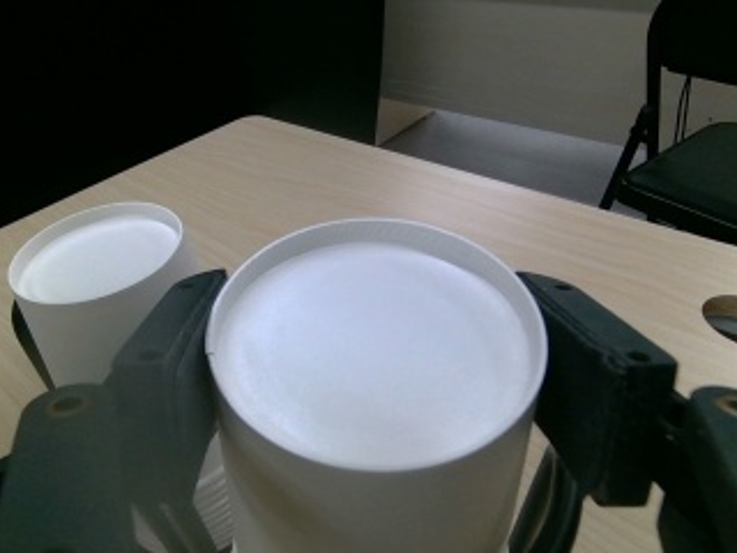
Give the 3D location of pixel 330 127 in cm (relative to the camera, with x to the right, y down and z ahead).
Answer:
(-10.6, -40.4, 135.7)

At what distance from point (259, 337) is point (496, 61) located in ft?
5.58

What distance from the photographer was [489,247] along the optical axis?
1.317 ft

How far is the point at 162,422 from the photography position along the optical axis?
68mm

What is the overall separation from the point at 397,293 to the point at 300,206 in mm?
379

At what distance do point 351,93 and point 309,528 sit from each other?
1409 mm

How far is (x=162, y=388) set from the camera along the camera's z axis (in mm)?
67

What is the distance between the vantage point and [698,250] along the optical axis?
0.39 meters

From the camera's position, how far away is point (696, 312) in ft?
1.12

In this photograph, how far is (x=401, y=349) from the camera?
85mm

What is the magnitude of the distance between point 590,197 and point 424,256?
1.72 m

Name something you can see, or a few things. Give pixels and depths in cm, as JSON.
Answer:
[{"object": "top cup", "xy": [374, 346], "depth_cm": 8.5}]

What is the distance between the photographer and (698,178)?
93.2 cm

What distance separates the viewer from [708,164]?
0.97 metres

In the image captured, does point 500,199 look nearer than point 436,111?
Yes

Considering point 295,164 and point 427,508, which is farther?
point 295,164

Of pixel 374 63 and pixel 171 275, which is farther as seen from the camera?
pixel 374 63

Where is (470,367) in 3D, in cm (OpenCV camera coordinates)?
(1.6, 1.5, 8.2)
